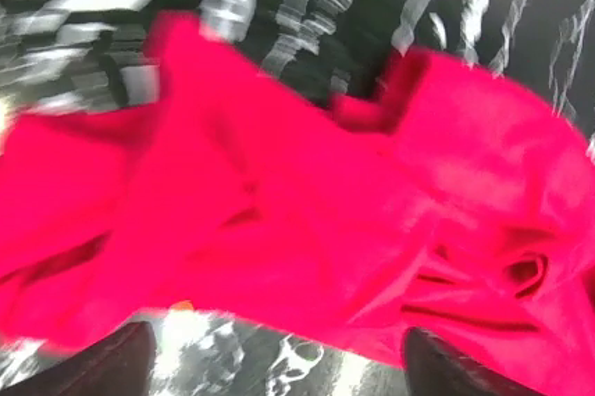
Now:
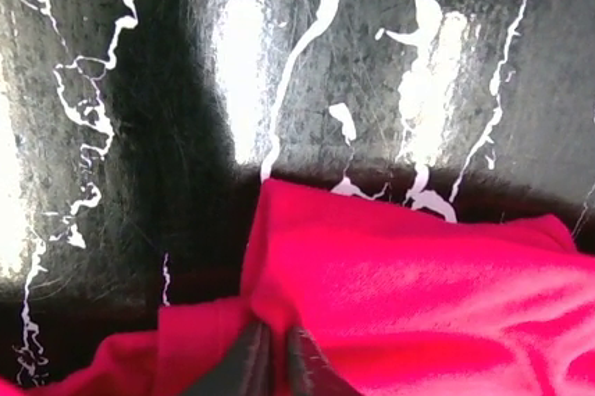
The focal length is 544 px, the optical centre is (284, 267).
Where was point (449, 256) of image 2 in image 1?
[488, 91]
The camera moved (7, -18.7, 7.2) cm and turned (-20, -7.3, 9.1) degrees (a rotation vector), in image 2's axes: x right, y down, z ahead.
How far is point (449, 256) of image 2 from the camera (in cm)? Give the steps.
Same point in image 1: (488, 91)
Lens distortion: small
Without the rotation = (488, 91) rotated by (20, 7.3, -9.1) degrees = (572, -228)
Shift in y = -228 - 256 = -484 px
Pixels from centre = -228 - 267 = -495 px
Depth = (focal length * move down - pixels from centre * move ahead) / shift = (544 * (-18.7) - (-495) * 7.2) / (-484) = (-10172.8 - (-3564)) / (-484) = -6608.8 / (-484) = 13.7 cm
